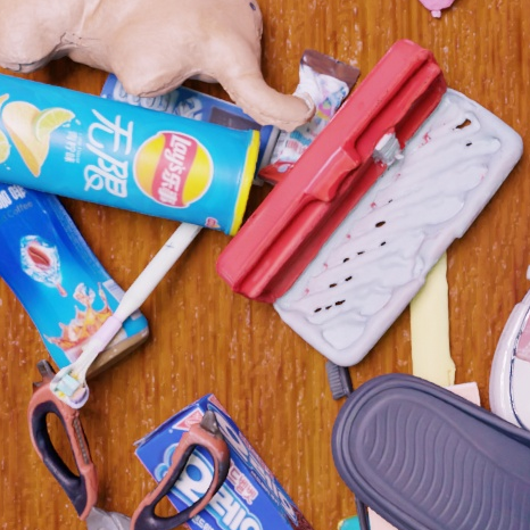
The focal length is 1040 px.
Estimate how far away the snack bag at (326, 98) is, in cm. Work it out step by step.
Endpoints: (325, 54), (274, 183)
Real size ≈ 9.7 cm
Apparent size = √((325 - 274)² + (183 - 54)²) = 139 px
Distance from the camera = focal length × real size / apparent size = 1040 × 9.7 / 139 = 72.6 cm
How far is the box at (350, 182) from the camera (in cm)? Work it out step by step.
Endpoints: (465, 95), (282, 320)
Real size ≈ 19.0 cm
Apparent size = √((465 - 282)² + (320 - 95)²) = 290 px
Distance from the camera = focal length × real size / apparent size = 1040 × 19.0 / 290 = 68.1 cm
